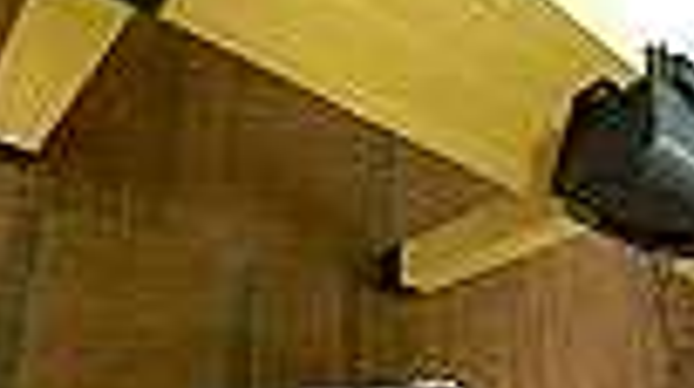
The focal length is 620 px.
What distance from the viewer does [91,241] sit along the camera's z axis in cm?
93.6

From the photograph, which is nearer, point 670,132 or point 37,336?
point 670,132

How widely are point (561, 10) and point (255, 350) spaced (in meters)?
0.842

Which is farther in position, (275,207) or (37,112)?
(275,207)

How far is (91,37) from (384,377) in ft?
2.506

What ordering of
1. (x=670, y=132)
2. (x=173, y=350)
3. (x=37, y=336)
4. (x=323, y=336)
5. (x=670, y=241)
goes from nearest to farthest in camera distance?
(x=670, y=132) < (x=670, y=241) < (x=37, y=336) < (x=173, y=350) < (x=323, y=336)

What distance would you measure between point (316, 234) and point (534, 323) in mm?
624

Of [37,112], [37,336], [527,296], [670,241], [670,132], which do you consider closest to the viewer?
[670,132]

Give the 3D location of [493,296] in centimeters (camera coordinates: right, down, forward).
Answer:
(33.7, 23.6, 138.4)

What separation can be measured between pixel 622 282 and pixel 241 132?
121.7 centimetres

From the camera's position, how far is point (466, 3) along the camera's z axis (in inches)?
11.43

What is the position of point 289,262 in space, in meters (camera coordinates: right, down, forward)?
(-0.099, 0.121, 1.108)

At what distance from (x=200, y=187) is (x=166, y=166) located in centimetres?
6.0

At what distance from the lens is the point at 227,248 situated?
1051mm

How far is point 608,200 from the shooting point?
35.9cm

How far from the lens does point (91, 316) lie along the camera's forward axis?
903 millimetres

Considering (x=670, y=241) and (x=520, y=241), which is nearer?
(x=670, y=241)

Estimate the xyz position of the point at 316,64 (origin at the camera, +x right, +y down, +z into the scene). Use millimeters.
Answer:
(-15, -70, 345)

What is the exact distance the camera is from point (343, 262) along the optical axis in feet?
3.859

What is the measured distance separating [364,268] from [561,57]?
0.912 metres

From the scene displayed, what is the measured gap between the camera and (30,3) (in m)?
0.625

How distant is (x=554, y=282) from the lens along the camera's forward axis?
5.037 ft

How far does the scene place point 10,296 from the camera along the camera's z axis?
2.819 feet
